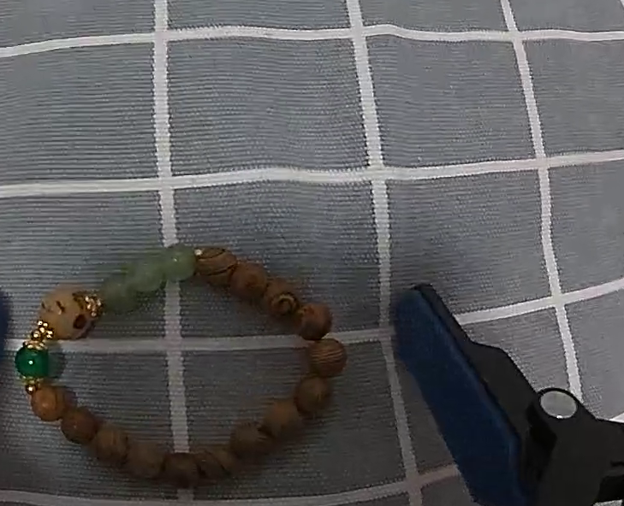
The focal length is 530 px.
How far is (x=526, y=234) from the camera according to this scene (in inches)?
4.95

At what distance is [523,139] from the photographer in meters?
0.130

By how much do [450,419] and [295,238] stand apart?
2.02 inches

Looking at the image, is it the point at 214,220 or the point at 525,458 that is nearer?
the point at 525,458

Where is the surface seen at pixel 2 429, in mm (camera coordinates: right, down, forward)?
(-65, 43, 98)

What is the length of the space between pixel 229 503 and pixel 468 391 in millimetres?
54

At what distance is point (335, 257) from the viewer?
0.382 feet

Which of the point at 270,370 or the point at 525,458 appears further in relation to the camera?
the point at 270,370

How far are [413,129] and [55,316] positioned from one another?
0.093 meters

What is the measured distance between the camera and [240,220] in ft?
0.375

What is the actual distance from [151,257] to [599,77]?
0.136m

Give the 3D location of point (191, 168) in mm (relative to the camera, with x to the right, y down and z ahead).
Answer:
(-27, -19, 114)

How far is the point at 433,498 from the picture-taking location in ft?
0.364

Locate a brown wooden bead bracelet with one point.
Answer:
(282, 297)

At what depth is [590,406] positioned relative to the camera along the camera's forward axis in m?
0.122

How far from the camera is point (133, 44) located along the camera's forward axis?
11.6cm

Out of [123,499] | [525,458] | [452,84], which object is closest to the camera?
[525,458]

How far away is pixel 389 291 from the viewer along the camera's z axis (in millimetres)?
117
